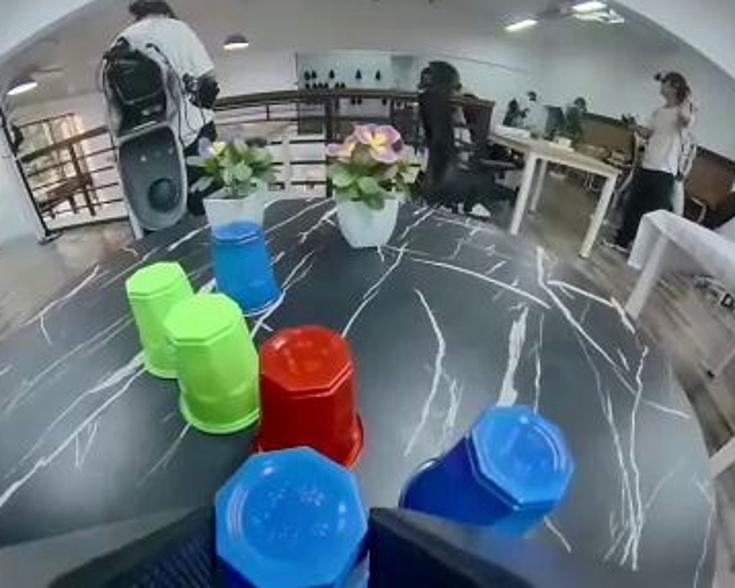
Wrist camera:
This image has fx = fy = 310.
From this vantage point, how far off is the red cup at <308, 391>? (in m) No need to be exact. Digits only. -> 0.13
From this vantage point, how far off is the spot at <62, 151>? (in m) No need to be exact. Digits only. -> 2.31
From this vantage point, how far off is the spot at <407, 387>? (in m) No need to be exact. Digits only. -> 0.24
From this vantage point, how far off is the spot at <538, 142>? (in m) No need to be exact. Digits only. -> 2.32
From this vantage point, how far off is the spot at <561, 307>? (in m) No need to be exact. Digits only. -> 0.37
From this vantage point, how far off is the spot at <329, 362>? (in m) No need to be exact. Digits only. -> 0.15
